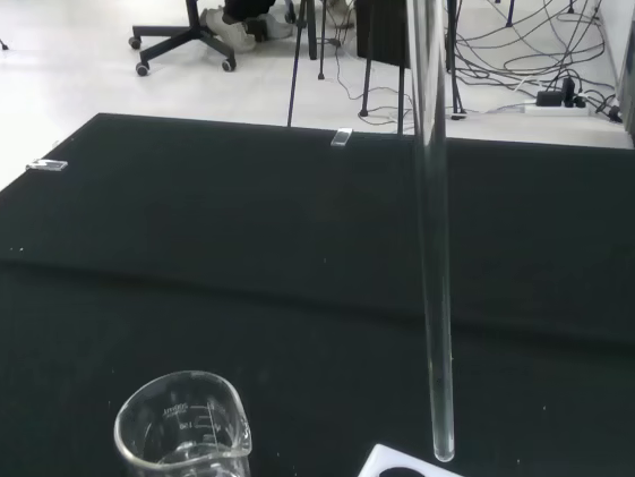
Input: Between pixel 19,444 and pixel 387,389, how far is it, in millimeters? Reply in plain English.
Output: Pixel 387,389 and pixel 19,444 sit about 259 millimeters from each other.
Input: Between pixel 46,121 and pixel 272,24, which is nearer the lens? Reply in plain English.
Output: Looking at pixel 272,24 and pixel 46,121, the camera sits closer to pixel 46,121.
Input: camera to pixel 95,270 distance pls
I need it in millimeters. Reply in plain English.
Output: As far as I can tell, pixel 95,270 is 641 millimeters from the camera.
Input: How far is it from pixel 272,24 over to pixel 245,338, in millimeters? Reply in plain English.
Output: The straight-line distance between pixel 272,24 and pixel 245,338 is 2882 millimeters.
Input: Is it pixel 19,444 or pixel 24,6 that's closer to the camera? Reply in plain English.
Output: Of pixel 19,444 and pixel 24,6, nearest the camera position is pixel 19,444.
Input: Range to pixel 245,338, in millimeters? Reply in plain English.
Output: The camera is separated from pixel 245,338 by 557 millimeters.
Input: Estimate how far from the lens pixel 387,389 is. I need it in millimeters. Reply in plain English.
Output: The camera is separated from pixel 387,389 by 507 millimeters.
